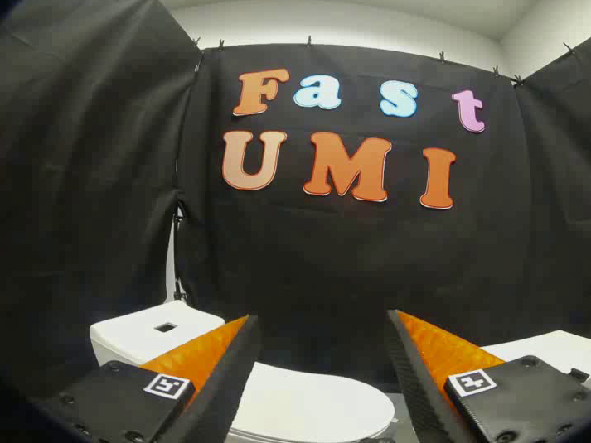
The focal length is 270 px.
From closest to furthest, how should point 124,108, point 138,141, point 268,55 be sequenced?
point 124,108 < point 138,141 < point 268,55

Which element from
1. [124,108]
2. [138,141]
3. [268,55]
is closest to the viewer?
[124,108]

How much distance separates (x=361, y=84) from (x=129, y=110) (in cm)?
117.5

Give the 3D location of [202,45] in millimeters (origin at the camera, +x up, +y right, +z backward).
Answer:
(1450, -732, -1500)

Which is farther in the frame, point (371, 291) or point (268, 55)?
point (268, 55)

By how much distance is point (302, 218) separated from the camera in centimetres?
123.2

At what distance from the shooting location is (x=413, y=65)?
1180mm

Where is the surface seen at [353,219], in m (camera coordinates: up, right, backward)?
(0.007, 0.256, -1.183)

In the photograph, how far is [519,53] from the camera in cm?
114.9

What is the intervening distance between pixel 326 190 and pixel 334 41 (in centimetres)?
117.8

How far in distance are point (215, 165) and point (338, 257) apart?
0.816 meters

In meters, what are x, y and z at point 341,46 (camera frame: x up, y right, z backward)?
(1.175, 0.240, -1.265)

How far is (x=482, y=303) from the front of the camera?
1066mm

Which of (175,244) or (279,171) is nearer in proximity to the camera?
(279,171)

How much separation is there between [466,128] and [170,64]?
165.9 centimetres

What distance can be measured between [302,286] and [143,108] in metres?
1.268

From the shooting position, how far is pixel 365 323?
1.181 metres

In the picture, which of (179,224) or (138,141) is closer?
(138,141)

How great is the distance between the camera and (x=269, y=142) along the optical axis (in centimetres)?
127.3

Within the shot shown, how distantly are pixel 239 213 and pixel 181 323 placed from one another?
773 millimetres

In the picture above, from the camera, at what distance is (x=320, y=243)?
3.988 feet

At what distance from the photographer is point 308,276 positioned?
1.235 metres

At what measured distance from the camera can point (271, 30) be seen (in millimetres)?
1438
